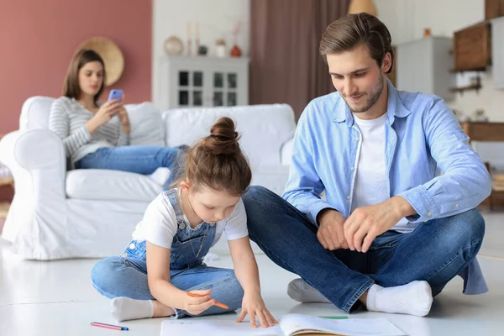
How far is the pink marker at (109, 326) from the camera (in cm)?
157.5
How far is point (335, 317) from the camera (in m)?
1.64
